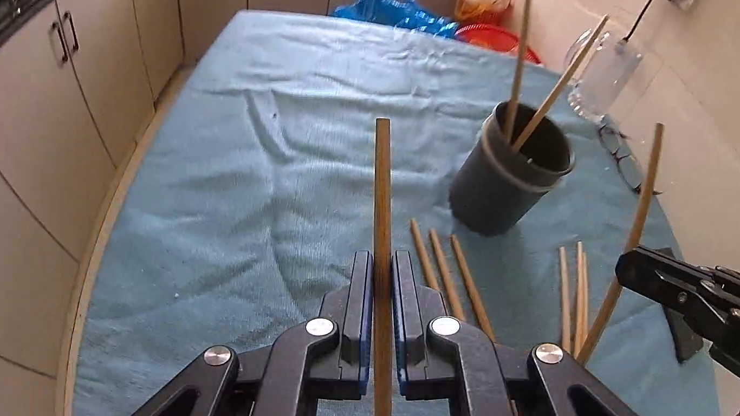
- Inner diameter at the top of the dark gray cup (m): 0.071
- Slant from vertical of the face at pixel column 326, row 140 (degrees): 90
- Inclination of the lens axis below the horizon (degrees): 54
